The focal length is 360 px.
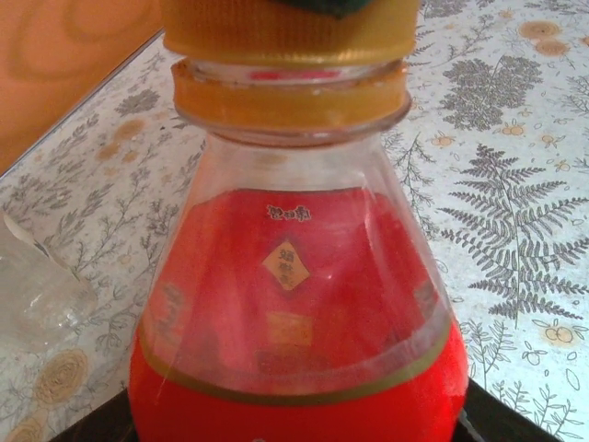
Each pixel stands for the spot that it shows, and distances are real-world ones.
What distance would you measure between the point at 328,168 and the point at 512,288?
179mm

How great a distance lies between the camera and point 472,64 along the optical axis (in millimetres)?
380

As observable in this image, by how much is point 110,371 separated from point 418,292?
217mm

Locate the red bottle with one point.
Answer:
[294,368]

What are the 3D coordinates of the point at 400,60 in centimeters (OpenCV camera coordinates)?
(12.0, -18.1, 40.5)

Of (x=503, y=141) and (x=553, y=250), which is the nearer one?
(x=553, y=250)

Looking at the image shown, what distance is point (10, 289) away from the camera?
222 millimetres

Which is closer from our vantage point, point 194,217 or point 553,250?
point 553,250

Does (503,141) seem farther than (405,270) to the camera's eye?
Yes

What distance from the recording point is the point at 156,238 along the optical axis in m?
0.314

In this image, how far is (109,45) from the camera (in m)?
0.579

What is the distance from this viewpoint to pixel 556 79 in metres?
0.338

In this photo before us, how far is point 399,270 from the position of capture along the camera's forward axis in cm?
25.4

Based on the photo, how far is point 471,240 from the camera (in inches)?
9.92

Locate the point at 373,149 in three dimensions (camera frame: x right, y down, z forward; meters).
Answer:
(0.075, -0.067, 0.344)

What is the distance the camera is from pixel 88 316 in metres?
0.277

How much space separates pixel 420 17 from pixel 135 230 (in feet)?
1.431

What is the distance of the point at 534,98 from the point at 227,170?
29.4 centimetres
